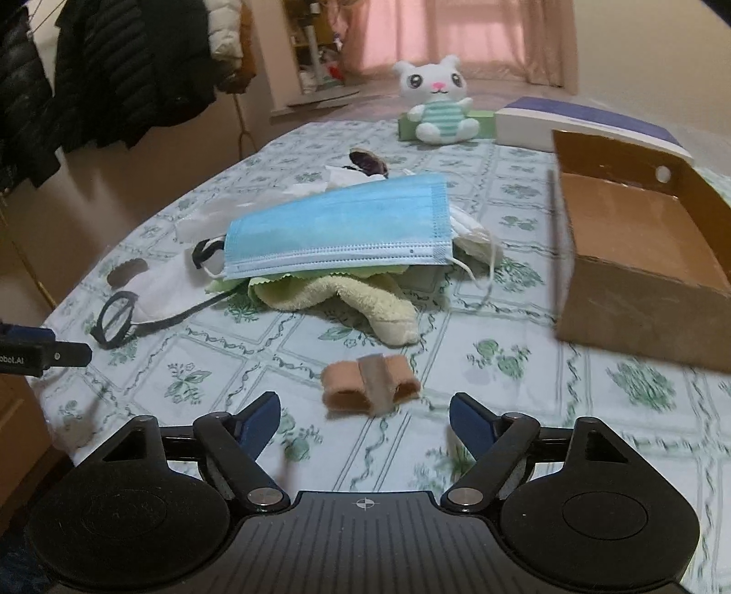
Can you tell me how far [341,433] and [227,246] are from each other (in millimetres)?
173

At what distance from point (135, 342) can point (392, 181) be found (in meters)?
0.266

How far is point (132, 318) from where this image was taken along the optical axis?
0.261 meters

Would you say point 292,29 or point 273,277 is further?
point 292,29

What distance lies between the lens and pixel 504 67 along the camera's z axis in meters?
1.506

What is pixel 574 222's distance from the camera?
11.64 inches

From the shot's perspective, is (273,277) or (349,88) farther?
(349,88)

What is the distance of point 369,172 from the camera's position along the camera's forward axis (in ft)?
1.326

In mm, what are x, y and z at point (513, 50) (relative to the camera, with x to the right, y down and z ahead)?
(863, -1530, 1396)

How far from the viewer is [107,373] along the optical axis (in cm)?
24.4

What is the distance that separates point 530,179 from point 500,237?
16.9 centimetres

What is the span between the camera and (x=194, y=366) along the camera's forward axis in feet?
0.770

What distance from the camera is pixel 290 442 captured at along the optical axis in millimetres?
181

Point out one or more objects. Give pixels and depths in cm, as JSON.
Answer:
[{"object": "blue face mask", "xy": [338, 228], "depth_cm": 23.5}, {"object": "yellow towel", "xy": [365, 297], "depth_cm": 22.1}, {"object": "purple lid", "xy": [583, 112], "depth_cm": 48.2}, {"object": "plush rabbit", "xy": [438, 110], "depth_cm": 49.4}, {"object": "empty cardboard box", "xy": [640, 320], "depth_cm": 15.8}]

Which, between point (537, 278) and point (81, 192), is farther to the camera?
point (81, 192)

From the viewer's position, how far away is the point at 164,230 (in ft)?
1.460

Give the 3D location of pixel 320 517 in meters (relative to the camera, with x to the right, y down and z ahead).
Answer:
(-0.008, 0.035, 0.052)

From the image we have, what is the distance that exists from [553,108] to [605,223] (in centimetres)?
38.8
